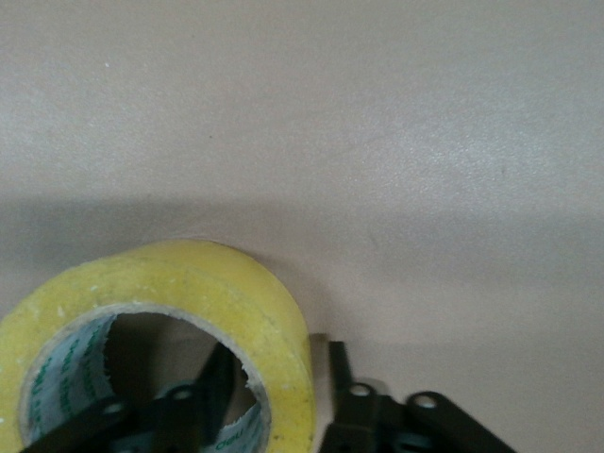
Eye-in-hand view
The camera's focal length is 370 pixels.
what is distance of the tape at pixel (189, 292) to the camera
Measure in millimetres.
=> Somewhere near 112mm.
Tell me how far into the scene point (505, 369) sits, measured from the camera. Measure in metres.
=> Estimated at 0.16m.
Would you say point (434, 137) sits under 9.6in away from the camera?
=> yes
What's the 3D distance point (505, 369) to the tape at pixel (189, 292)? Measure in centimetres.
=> My estimate is 14cm.
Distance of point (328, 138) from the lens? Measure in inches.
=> Around 6in.
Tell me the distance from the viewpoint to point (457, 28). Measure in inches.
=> Approximately 6in.
